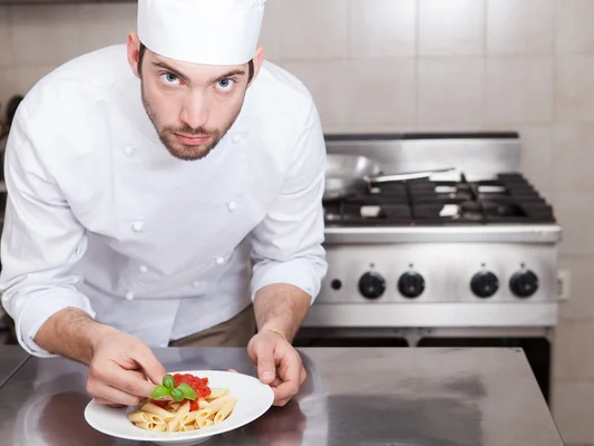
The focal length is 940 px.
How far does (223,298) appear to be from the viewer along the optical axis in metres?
1.91

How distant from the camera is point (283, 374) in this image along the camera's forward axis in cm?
131

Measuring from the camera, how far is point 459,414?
123cm

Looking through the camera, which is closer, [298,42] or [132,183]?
[132,183]

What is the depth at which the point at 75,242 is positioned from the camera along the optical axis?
158 cm

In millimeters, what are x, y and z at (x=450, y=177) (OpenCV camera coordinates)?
(431, -127, 2624)

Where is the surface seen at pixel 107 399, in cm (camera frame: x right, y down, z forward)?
(-25, 23, 122)

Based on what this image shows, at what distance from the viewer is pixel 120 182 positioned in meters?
1.58

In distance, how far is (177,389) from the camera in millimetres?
1149

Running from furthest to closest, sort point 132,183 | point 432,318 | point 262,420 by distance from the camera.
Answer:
point 432,318, point 132,183, point 262,420

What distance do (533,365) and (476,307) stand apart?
19cm

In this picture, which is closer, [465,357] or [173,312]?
[465,357]

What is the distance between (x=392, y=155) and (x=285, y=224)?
1.02 metres

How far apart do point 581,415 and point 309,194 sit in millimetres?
1475

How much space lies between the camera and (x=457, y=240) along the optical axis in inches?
83.0

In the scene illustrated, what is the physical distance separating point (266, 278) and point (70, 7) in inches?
54.9

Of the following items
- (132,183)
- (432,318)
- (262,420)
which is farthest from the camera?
(432,318)

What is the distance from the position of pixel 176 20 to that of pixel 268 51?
1383 mm

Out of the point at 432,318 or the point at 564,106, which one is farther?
the point at 564,106

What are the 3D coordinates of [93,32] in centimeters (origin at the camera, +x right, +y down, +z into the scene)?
(-59, -55, 272)

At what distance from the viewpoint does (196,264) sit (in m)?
1.73

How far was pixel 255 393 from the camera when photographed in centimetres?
124

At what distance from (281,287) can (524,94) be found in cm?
131
